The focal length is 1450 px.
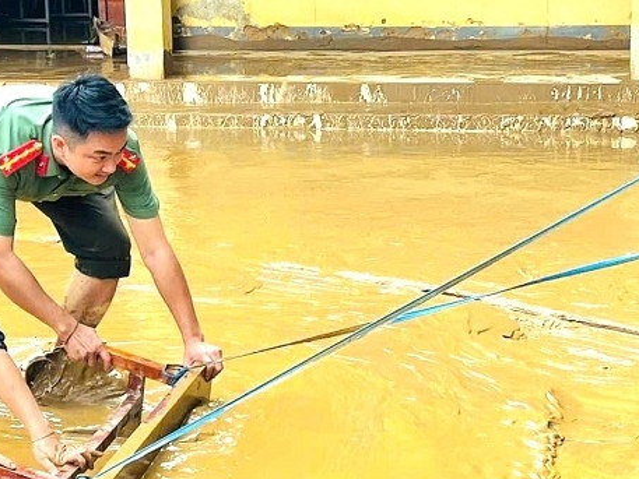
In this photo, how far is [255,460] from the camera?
4.15m

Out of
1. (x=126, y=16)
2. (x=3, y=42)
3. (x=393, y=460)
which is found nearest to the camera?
(x=393, y=460)

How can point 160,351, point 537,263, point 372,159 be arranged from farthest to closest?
point 372,159
point 537,263
point 160,351

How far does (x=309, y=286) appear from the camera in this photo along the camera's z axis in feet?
19.2

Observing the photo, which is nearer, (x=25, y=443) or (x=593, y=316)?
(x=25, y=443)

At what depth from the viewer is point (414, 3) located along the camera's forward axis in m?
11.9

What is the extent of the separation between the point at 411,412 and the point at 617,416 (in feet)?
2.07

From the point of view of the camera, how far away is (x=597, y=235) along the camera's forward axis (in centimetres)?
659

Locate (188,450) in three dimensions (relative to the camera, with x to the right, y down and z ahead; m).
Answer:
(-0.38, 0.61, 4.22)

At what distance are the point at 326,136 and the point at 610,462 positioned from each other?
220 inches

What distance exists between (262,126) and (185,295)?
5.58 metres

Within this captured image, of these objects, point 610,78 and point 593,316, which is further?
point 610,78

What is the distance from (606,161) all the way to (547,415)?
4.31 meters

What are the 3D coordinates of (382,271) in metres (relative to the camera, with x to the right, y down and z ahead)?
(0.26, 0.13, 6.05)

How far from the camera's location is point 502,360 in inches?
195

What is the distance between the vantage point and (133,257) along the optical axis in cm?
634

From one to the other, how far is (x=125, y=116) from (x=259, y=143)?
5413mm

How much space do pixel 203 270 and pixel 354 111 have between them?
3.88 meters

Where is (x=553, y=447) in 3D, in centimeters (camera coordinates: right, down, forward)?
(68, 61, 423)

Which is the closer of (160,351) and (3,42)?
(160,351)

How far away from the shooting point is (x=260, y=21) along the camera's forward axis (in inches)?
475

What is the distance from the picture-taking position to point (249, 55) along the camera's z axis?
11676mm

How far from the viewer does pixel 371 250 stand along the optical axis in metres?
6.40
